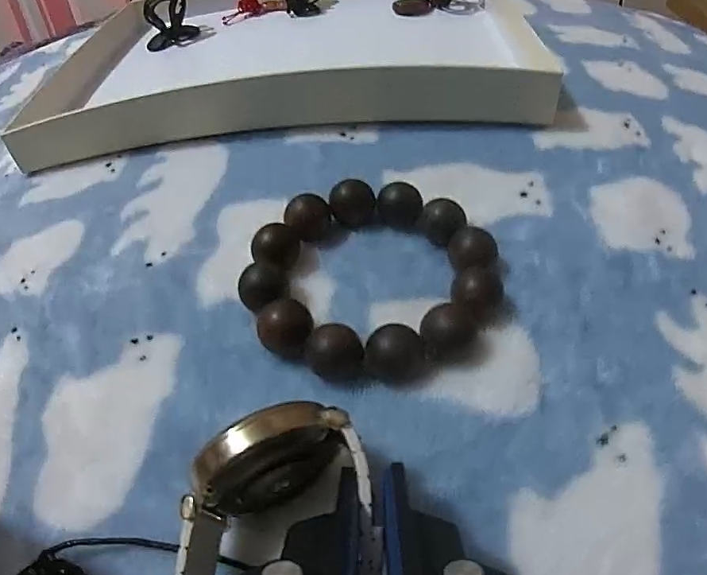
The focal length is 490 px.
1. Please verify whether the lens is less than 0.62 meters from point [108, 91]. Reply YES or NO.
YES
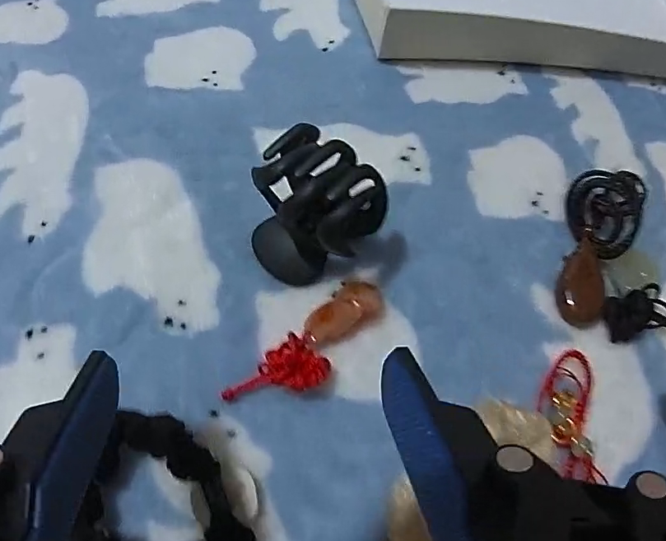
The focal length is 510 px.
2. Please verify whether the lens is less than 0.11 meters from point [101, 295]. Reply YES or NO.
NO
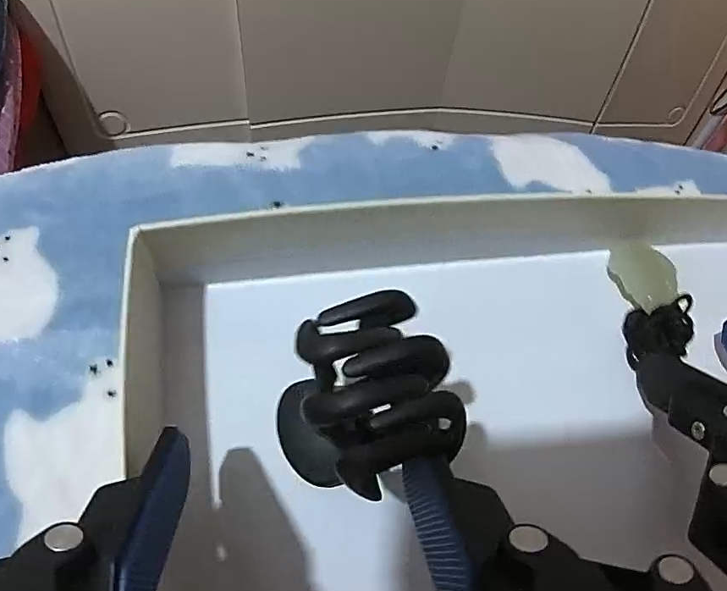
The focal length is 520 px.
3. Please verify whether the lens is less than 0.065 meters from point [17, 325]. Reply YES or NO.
NO
